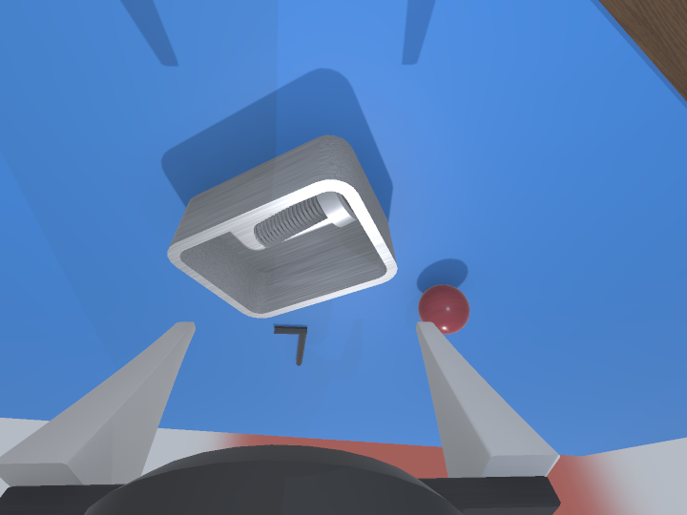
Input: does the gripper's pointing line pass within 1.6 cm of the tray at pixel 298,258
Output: No.
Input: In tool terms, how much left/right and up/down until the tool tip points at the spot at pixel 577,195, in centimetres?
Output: 16.3 cm right, then 2.2 cm up.
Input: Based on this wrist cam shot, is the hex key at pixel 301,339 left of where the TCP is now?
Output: Yes.
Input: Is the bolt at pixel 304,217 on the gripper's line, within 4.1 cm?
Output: Yes.
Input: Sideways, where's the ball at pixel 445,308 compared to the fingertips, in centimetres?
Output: 9.3 cm right.
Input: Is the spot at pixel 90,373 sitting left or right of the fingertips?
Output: Left.
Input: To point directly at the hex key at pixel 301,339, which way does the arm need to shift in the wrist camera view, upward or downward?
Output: Down.
